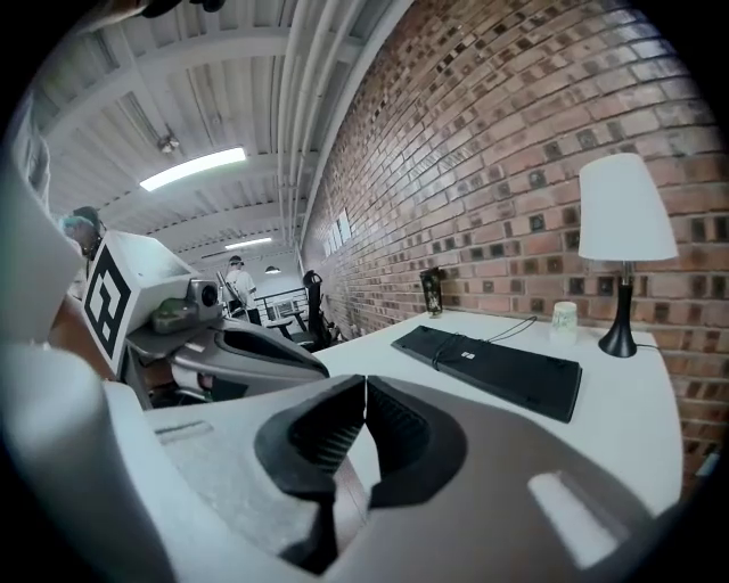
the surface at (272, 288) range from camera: 427 cm
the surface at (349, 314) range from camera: 218 cm
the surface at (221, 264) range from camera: 391 cm
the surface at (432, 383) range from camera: 31 cm
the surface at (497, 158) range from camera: 38 cm
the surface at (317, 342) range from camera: 158 cm
